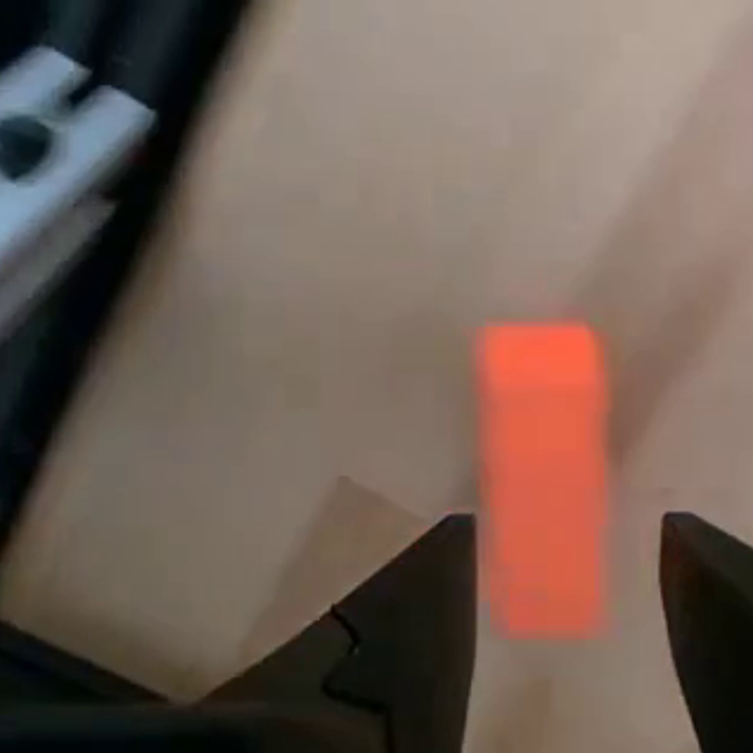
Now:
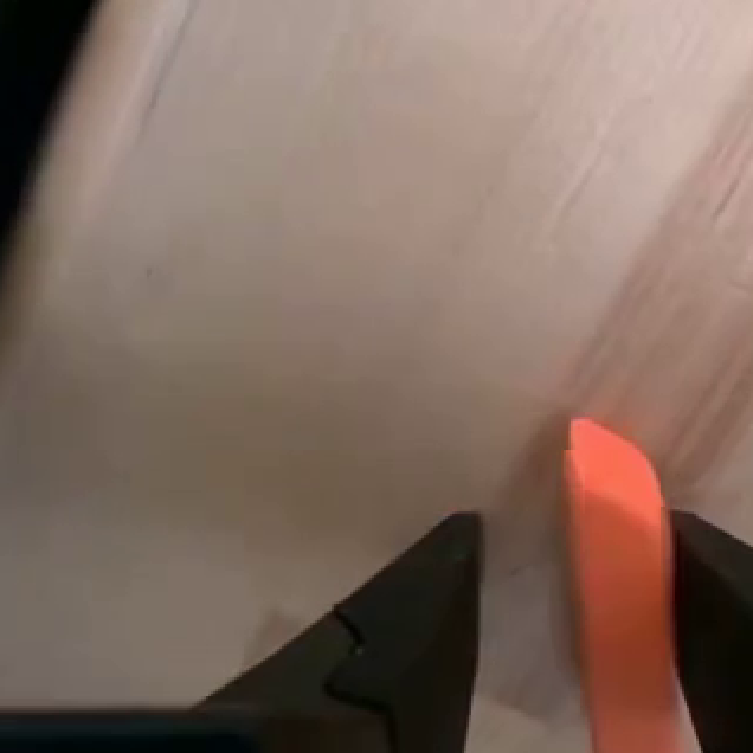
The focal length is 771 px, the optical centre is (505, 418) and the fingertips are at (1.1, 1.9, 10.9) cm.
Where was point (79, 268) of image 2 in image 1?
[214, 221]
